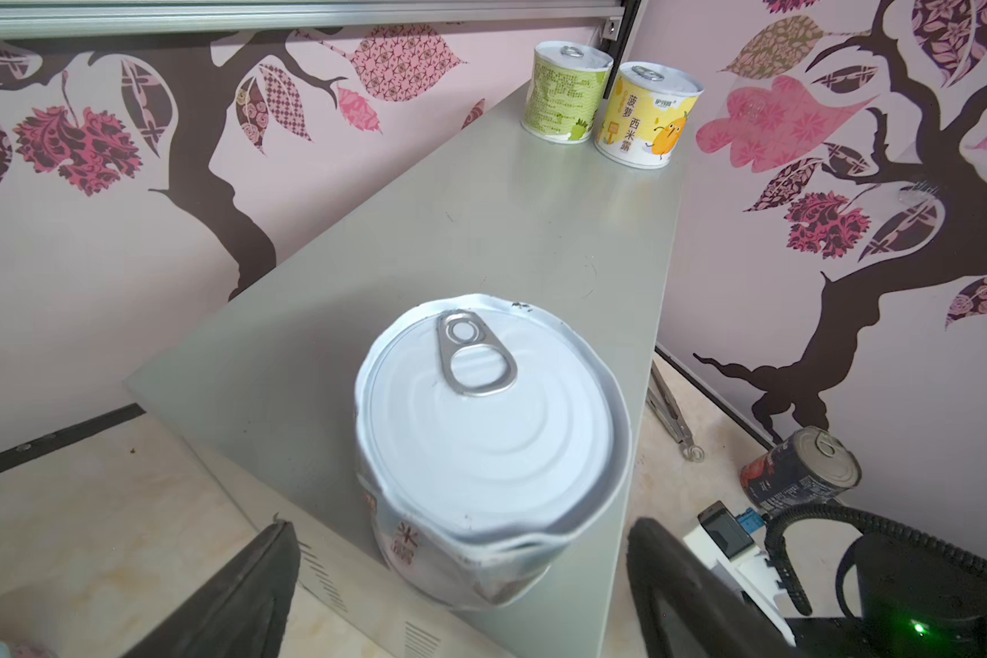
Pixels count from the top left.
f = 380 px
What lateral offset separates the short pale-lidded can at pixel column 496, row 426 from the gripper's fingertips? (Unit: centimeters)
1.1 to the right
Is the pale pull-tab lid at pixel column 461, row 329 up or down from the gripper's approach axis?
up
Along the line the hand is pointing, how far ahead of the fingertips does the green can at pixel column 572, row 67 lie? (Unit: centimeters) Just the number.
33.3
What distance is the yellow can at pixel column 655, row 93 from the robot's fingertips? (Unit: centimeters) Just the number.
36.4
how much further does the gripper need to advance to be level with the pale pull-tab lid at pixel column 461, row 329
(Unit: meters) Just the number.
0.044
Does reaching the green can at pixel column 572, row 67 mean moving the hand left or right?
right
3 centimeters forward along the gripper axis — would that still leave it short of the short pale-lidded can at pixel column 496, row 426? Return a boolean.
false
